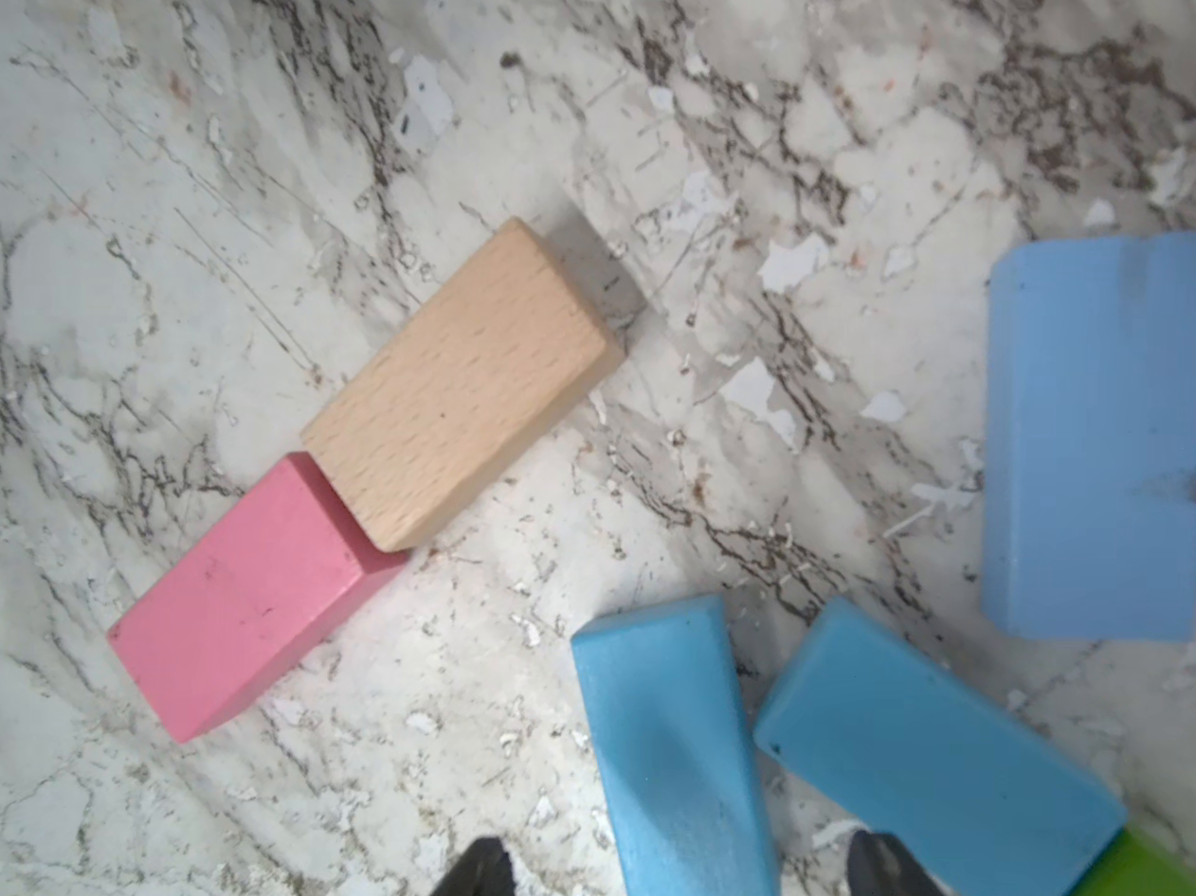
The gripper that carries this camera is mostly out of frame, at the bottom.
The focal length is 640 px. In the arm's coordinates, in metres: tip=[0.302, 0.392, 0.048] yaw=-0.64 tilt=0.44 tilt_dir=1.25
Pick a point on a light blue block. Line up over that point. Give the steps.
Light blue block: at (658, 672)
Spot straight below the gripper: (688, 797)
Error right in the image ~ -0.005 m
Error up in the image ~ 0.022 m
Image right, in the arm's axes = (cos(yaw), sin(yaw)) = (cos(-0.64), sin(-0.64)) = (0.802, -0.597)
Image up, in the arm's axes = (-sin(yaw), cos(yaw)) = (0.597, 0.802)
Move = error right * image right + error up * image up = -0.005 * (0.802, -0.597) + 0.022 * (0.597, 0.802) = (0.009, 0.021) m
Target = tip + move = (0.302, 0.392) + (0.009, 0.021) = (0.311, 0.413) m
Length of the move = sqrt(0.009**2 + 0.021**2) = 0.023 m
Lined up before moving (within 0.02 m)? 0.023 >= 0.02, so no
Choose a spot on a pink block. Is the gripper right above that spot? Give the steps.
Pink block: at (279, 573)
Spot straight below the gripper: (688, 797)
Error right in the image ~ -0.085 m
Error up in the image ~ 0.037 m
Image right, in the arm's axes = (cos(yaw), sin(yaw)) = (cos(-0.64), sin(-0.64)) = (0.802, -0.597)
Image up, in the arm's axes = (-sin(yaw), cos(yaw)) = (0.597, 0.802)
Move = error right * image right + error up * image up = -0.085 * (0.802, -0.597) + 0.037 * (0.597, 0.802) = (-0.046, 0.080) m
Target = tip + move = (0.302, 0.392) + (-0.046, 0.080) = (0.256, 0.472) m
Length of the move = sqrt((-0.046)**2 + 0.080**2) = 0.092 m
Lined up (within 0.02 m)? 0.092 >= 0.02, so no
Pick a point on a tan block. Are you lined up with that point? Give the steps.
Tan block: at (506, 348)
Spot straight below the gripper: (688, 797)
Error right in the image ~ -0.034 m
Error up in the image ~ 0.078 m
Image right, in the arm's axes = (cos(yaw), sin(yaw)) = (cos(-0.64), sin(-0.64)) = (0.802, -0.597)
Image up, in the arm's axes = (-sin(yaw), cos(yaw)) = (0.597, 0.802)
Move = error right * image right + error up * image up = -0.034 * (0.802, -0.597) + 0.078 * (0.597, 0.802) = (0.019, 0.083) m
Target = tip + move = (0.302, 0.392) + (0.019, 0.083) = (0.321, 0.475) m
Length of the move = sqrt(0.019**2 + 0.083**2) = 0.085 m
Lined up (within 0.02 m)? 0.085 >= 0.02, so no
